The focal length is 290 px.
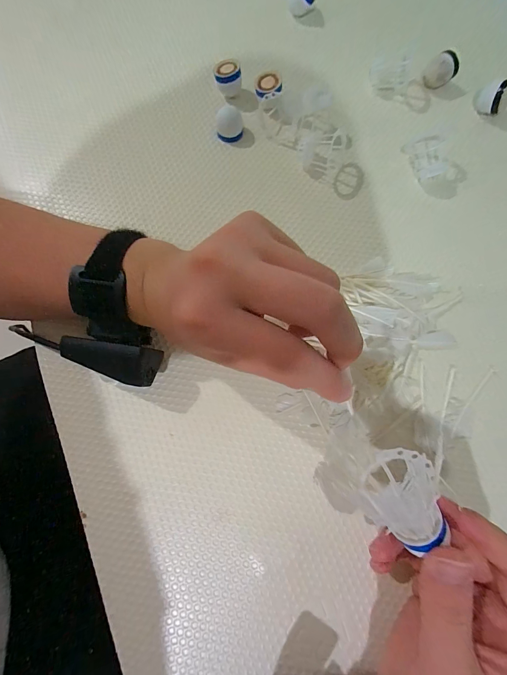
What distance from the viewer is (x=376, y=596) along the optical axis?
21.2 centimetres

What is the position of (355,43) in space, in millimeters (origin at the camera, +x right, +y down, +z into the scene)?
(112, -325, 325)

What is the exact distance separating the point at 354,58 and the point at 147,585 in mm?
531

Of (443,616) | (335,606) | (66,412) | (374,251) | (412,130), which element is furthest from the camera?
(412,130)

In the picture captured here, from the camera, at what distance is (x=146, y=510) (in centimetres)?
22.5

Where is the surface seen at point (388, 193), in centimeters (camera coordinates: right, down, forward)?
(13.2, -14.1, 28.9)

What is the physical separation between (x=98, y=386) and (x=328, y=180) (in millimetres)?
286

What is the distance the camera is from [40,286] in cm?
22.1

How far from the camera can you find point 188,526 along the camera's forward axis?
0.736 feet

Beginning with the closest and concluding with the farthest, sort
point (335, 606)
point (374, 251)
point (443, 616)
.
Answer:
point (443, 616) < point (335, 606) < point (374, 251)

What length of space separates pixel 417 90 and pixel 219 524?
46.2 centimetres

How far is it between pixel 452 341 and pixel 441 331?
1.2 centimetres

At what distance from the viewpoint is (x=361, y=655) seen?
205mm

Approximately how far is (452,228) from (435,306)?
0.08 meters

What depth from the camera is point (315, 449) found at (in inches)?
9.28

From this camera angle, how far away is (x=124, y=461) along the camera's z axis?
9.19 inches

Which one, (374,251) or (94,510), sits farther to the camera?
(374,251)

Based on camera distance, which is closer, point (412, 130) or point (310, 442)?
point (310, 442)

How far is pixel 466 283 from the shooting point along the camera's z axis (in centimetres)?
26.6

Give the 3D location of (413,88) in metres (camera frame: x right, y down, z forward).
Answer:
(0.170, -0.266, 0.314)

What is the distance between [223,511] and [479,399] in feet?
0.74

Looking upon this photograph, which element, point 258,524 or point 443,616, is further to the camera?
point 258,524

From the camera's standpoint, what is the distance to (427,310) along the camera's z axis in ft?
0.85
